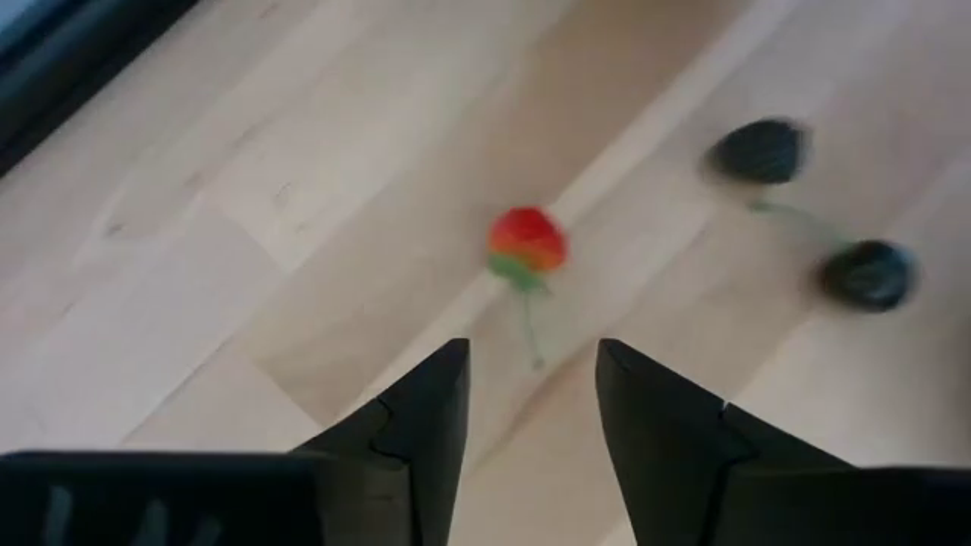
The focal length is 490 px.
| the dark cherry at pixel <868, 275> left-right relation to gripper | right |
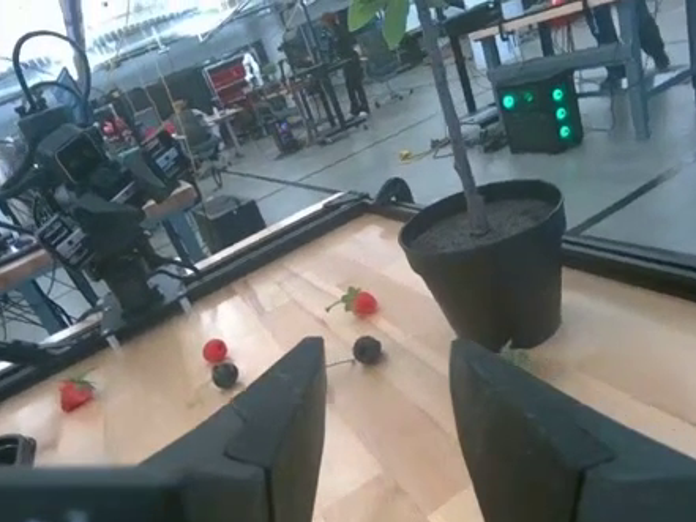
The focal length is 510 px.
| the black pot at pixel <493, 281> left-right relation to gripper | right |
